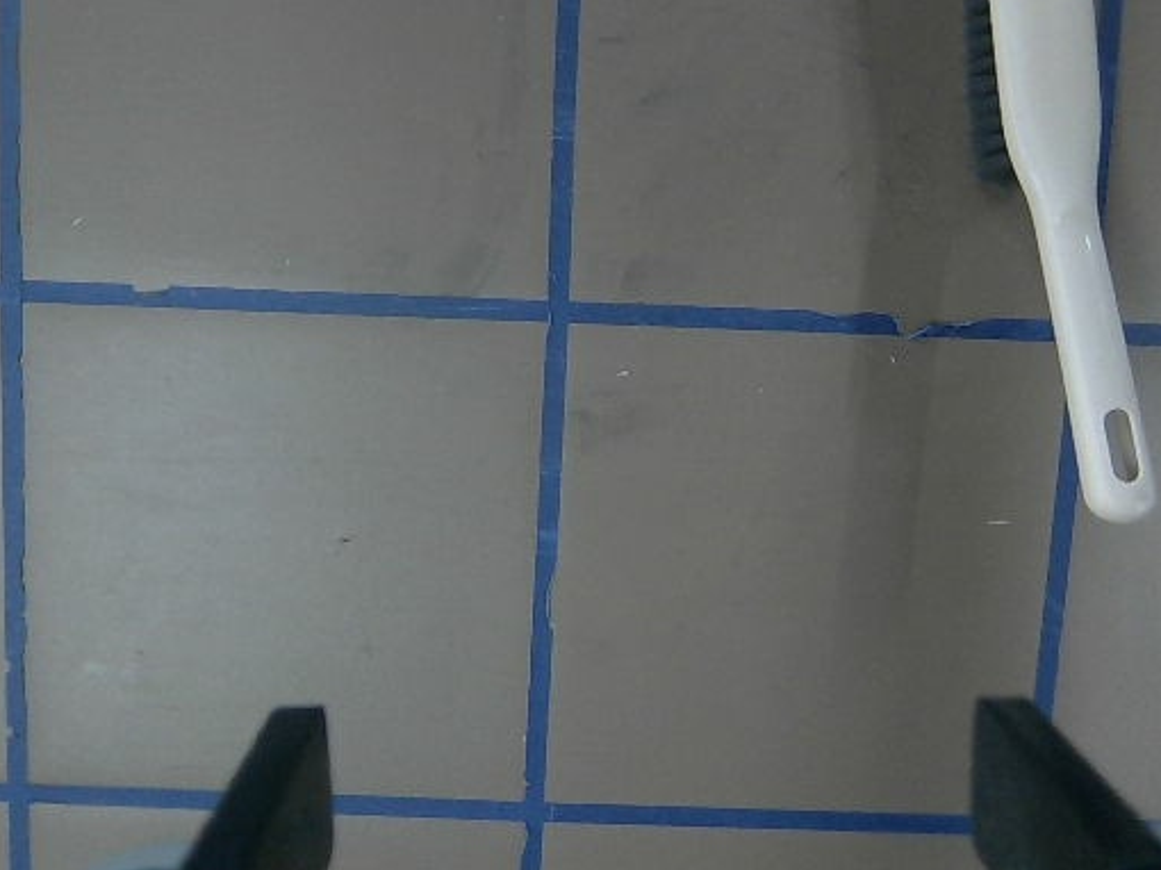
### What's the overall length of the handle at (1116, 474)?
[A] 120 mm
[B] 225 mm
[A]

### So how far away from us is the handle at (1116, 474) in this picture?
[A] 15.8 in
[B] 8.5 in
[A]

